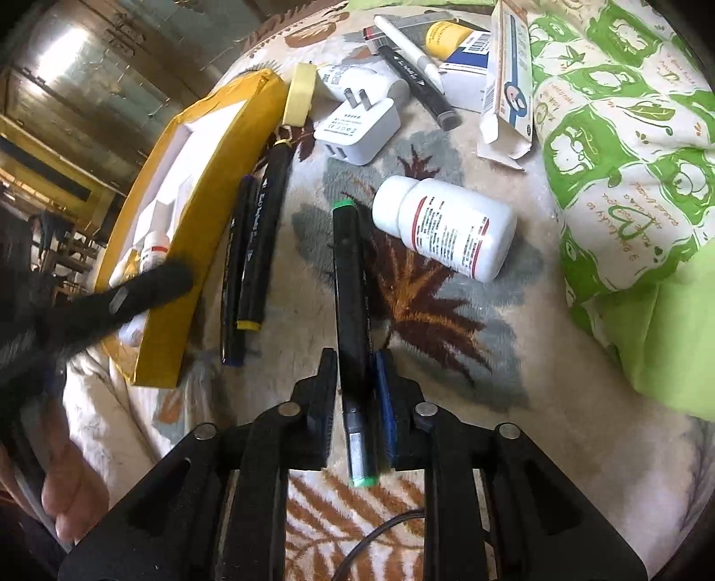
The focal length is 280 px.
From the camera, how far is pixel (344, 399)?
approximately 11.5 centimeters
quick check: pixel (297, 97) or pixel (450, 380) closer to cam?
pixel (450, 380)
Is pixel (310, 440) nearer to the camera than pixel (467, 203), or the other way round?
pixel (310, 440)
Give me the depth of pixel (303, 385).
approximately 9.3 centimeters
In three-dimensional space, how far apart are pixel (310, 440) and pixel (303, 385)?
approximately 2.5 centimeters
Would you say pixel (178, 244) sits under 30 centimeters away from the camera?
yep
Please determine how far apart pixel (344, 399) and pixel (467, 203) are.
approximately 9.6 centimeters
